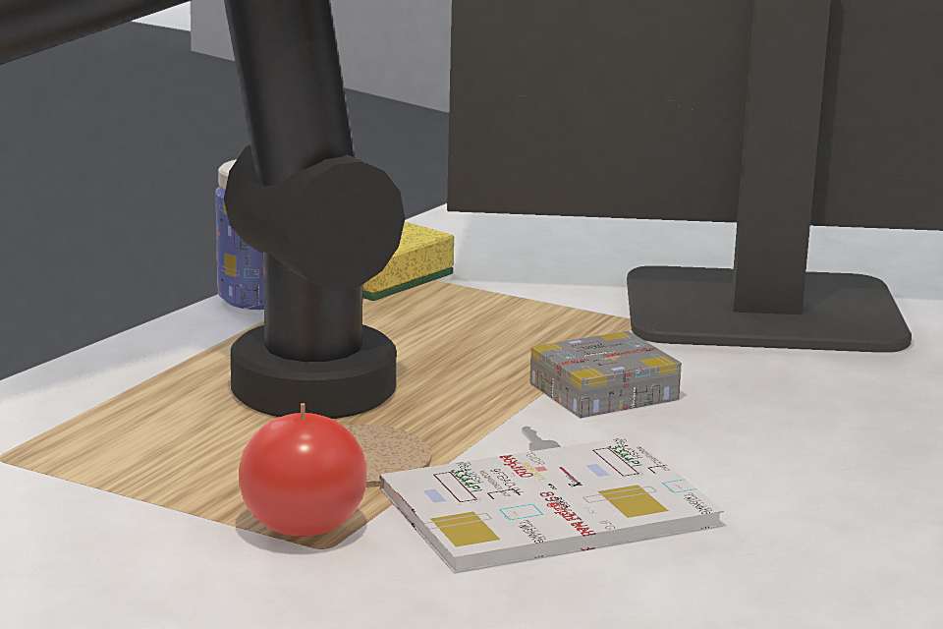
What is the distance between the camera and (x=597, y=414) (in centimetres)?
131.5

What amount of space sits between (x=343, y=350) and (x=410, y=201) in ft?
12.80

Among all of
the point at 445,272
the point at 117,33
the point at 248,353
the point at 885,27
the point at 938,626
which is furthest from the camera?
the point at 117,33

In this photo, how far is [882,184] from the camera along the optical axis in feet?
4.88

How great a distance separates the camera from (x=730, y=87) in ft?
4.81

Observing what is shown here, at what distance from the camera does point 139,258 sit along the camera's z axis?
465.3cm

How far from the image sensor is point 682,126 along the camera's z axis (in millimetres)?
1479

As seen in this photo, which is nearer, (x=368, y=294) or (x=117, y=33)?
(x=368, y=294)

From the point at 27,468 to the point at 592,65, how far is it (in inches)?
21.60

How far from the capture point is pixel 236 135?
5849 millimetres

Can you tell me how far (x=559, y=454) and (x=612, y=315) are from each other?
31.0 centimetres

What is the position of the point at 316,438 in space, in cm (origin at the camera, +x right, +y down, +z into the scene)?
(-9.1, 7.3, 109.7)

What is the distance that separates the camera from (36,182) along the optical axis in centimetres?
528.2

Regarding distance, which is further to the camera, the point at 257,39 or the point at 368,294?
the point at 368,294

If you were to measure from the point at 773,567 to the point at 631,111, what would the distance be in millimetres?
489

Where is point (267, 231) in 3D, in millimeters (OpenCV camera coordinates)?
(-138, -56, 1266)

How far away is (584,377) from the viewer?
1.30 meters
